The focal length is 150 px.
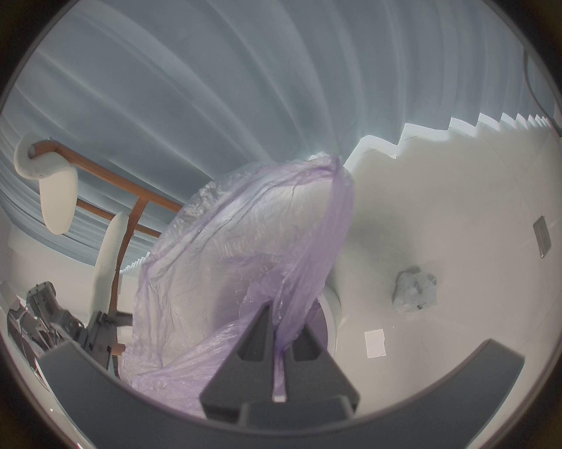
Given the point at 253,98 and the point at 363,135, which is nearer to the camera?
the point at 253,98

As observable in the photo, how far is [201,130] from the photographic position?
370mm

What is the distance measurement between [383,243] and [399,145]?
37.5cm

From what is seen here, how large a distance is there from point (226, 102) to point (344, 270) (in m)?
0.532

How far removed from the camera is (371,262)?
368 millimetres

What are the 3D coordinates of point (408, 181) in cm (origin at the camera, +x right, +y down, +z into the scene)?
(39.8, -13.6, 37.6)

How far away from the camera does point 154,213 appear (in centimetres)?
57.7

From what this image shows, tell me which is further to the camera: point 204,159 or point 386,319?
point 204,159

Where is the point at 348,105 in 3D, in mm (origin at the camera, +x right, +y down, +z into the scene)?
(195, -340, 341)

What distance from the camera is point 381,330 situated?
0.937 feet

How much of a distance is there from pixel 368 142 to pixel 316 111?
0.276 m

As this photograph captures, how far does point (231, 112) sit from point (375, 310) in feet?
2.016

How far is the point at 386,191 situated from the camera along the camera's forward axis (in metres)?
0.405

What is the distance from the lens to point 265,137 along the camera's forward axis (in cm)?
41.6

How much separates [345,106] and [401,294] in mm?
515

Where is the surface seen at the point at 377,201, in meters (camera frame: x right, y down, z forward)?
(0.294, -0.071, 0.410)

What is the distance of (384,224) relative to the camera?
380 mm

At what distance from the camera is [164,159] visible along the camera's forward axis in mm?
412

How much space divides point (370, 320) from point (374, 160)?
0.500 meters

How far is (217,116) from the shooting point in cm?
33.0

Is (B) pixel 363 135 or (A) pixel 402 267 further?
(B) pixel 363 135
